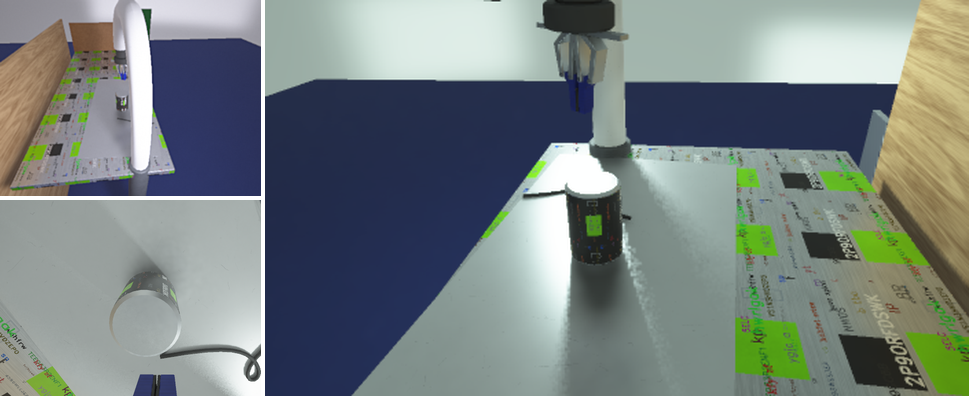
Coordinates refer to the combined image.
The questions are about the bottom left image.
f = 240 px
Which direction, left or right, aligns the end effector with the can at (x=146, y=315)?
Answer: left
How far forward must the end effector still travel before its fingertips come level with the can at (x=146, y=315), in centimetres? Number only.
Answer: 9
